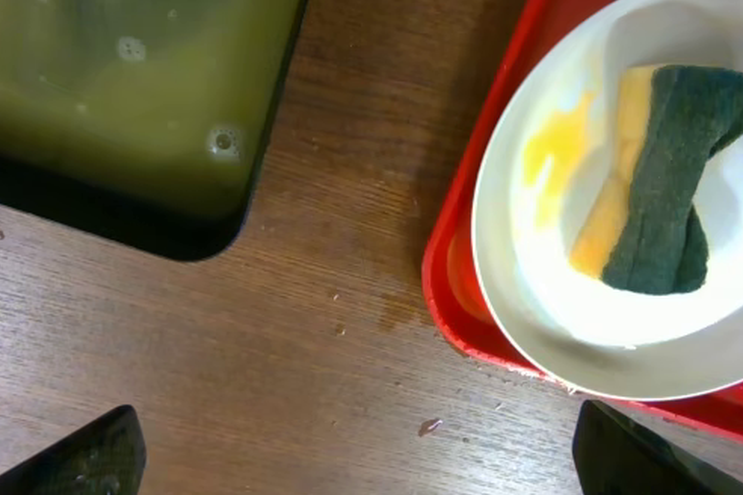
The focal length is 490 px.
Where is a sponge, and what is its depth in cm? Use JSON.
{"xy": [690, 106], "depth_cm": 18.9}
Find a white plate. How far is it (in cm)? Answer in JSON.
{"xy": [630, 346], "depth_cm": 25.2}
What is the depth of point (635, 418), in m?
0.27
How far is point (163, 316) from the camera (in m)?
0.25
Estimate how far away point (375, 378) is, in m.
0.26
